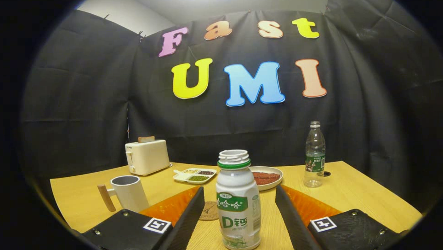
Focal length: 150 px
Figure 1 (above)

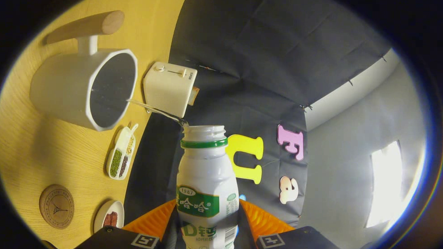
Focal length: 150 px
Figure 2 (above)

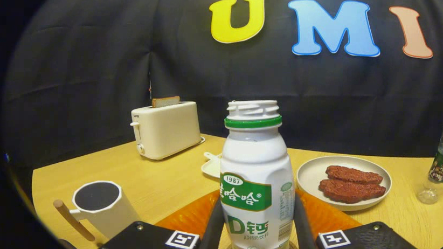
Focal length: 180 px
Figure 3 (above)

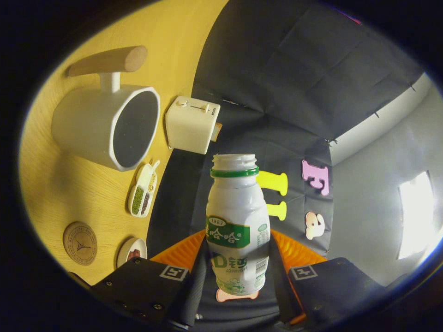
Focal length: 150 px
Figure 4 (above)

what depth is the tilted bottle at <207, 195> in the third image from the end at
8.9 cm
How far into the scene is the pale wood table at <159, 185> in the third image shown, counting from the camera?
34.9 cm
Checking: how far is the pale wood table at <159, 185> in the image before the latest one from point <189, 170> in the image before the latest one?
8.9 cm
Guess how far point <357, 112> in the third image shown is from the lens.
46.6 cm
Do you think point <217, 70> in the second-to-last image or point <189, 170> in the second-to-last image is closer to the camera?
Point <189, 170> in the second-to-last image
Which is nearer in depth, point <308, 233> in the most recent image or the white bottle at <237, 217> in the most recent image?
The white bottle at <237, 217> in the most recent image
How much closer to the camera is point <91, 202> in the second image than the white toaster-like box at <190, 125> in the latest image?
25.9 cm
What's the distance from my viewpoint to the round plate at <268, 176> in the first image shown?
44.7 cm
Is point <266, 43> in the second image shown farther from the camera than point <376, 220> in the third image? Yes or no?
Yes
